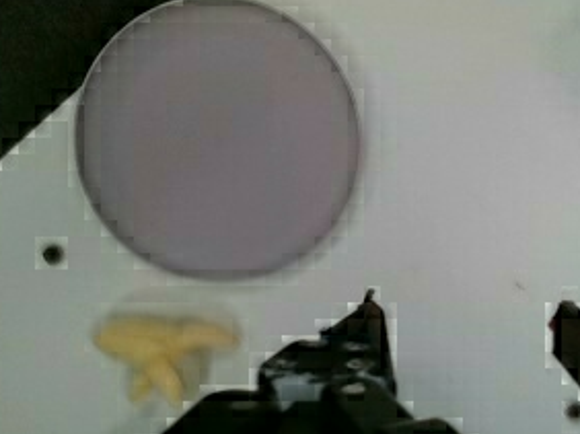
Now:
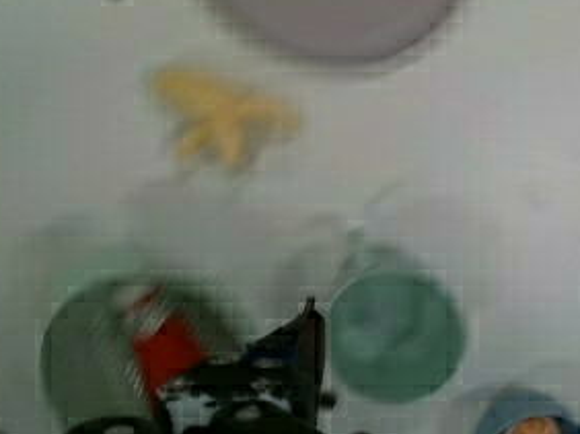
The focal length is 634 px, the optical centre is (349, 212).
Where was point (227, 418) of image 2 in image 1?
on the gripper
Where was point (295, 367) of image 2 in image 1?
on the gripper
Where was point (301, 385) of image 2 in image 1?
on the gripper
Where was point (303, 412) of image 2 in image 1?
on the gripper
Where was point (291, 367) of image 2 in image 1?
on the gripper
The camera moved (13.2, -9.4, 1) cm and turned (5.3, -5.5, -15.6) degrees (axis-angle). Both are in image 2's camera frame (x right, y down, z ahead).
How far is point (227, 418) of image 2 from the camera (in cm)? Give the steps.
Match in image 1: it moves with the camera, so can't triangulate
Estimated depth ≈ 10.2 cm
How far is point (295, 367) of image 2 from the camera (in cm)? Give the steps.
Match in image 1: it moves with the camera, so can't triangulate
Estimated depth ≈ 12.3 cm
